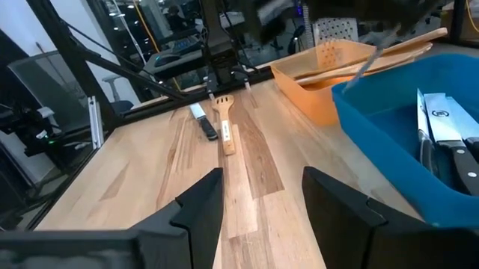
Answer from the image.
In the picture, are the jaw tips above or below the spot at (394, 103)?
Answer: Below
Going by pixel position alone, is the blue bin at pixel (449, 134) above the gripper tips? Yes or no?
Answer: Yes
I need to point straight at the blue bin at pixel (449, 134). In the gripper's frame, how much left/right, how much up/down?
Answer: Right 0.237 m and down 0.048 m
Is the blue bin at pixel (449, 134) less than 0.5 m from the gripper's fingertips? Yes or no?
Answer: Yes
